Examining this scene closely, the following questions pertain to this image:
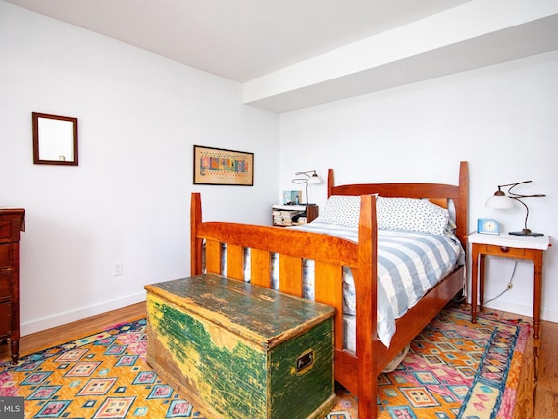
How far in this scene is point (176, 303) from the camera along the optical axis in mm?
1617

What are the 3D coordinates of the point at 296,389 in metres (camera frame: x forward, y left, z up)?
(1.34, -0.07, -0.75)

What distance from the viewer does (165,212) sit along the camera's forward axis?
3105 mm

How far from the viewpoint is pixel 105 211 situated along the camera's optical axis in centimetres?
268

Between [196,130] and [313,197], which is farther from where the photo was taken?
[313,197]

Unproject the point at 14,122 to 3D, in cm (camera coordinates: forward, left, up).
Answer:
(219, 185, 61)

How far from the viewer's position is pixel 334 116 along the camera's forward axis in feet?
12.5

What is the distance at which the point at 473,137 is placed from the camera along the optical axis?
2.91 m

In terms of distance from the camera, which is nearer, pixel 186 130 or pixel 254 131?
pixel 186 130

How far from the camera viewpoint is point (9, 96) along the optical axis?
2.17m

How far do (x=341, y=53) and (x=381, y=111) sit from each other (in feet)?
2.75

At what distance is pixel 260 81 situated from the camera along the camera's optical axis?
3.61 metres

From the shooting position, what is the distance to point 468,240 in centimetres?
269

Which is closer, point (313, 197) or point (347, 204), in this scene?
point (347, 204)

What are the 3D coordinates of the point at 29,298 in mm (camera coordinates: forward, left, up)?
(2295, 1819, -651)

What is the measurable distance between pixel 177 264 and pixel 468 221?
2787 mm

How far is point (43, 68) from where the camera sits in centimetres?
231

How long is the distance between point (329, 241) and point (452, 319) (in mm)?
1778

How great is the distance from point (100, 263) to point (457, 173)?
3.26 m

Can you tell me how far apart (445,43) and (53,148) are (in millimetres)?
2981

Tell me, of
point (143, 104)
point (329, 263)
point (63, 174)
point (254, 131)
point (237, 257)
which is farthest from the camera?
point (254, 131)

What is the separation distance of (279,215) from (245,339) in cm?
277

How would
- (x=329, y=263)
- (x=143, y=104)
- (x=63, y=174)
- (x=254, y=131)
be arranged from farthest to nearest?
1. (x=254, y=131)
2. (x=143, y=104)
3. (x=63, y=174)
4. (x=329, y=263)
